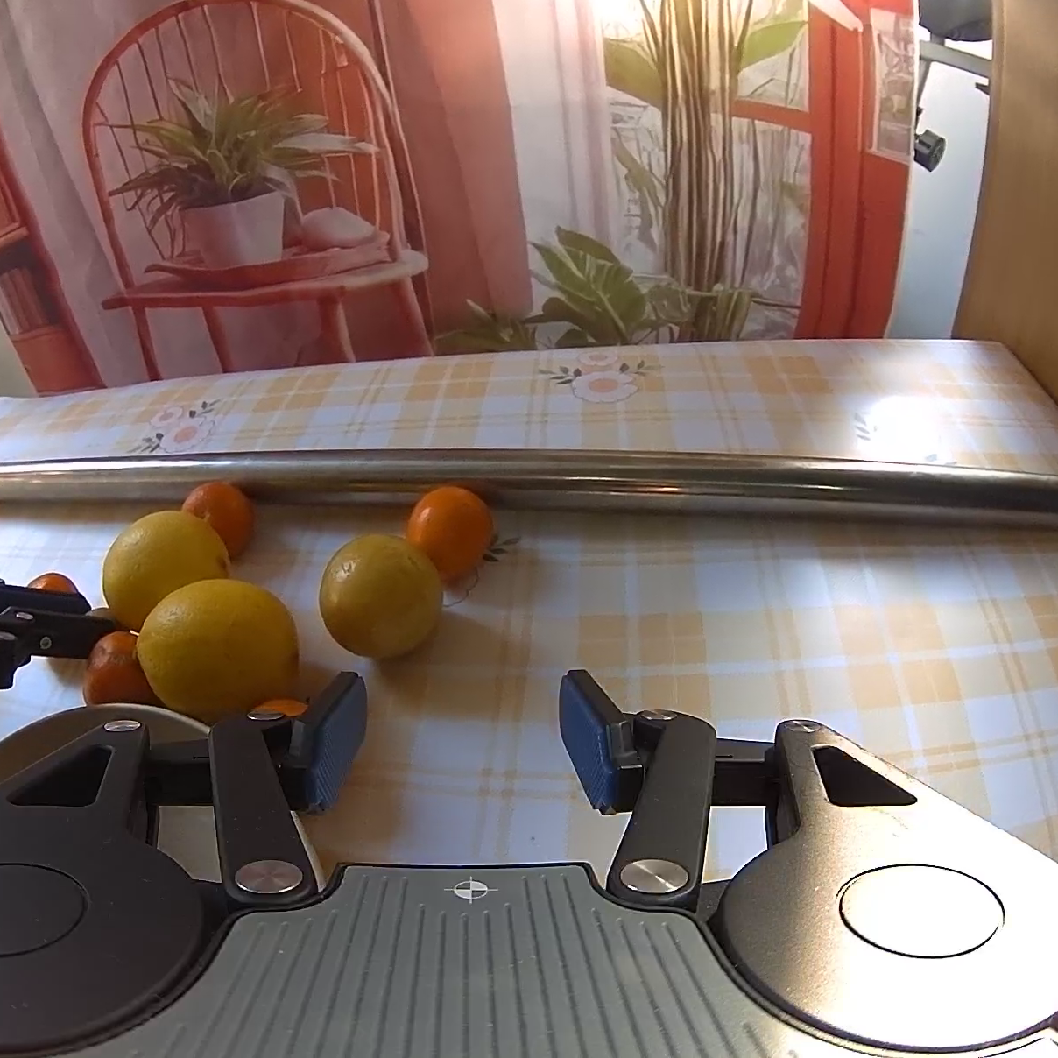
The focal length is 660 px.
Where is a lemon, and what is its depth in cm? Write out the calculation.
Pixel: (378, 593)
Edge pixels: (380, 535), (380, 659)
Apparent span = 659 - 535 = 124 px
True span ≈ 4.6 cm
Distance from the camera = focal length · true span / apparent span = 660 · 4.6 / 124 = 24.5 cm
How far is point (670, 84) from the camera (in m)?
0.461
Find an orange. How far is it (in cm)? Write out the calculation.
Pixel: (451, 525)
Edge pixels: (423, 496), (480, 561)
Apparent span = √((480 - 423)² + (561 - 496)²) = 86 px
True span ≈ 3.6 cm
Distance from the camera = focal length · true span / apparent span = 660 · 3.6 / 86 = 27.6 cm
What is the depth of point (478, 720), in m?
0.231
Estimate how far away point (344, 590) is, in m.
0.235
